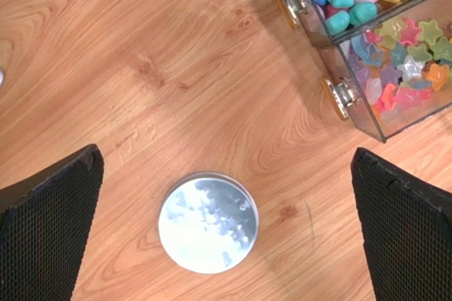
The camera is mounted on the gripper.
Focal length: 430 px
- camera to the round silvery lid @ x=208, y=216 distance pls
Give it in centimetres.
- About 36.5 centimetres.
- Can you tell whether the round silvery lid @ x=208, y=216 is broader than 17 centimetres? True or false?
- False.
